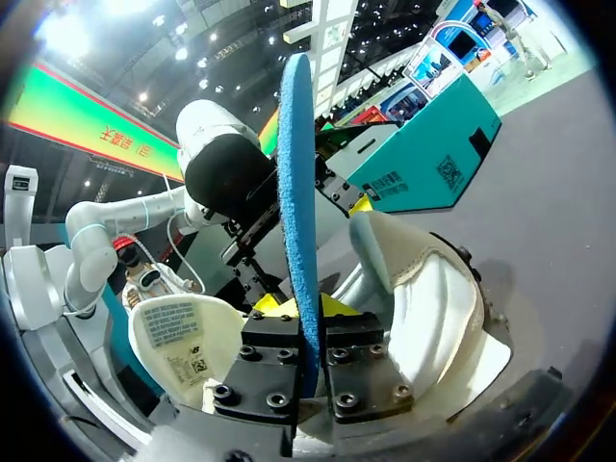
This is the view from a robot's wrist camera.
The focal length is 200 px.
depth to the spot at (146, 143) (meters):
4.11
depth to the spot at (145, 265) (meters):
0.97
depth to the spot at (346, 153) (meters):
2.59
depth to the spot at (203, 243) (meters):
2.55
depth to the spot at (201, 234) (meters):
2.56
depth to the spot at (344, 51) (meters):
5.93
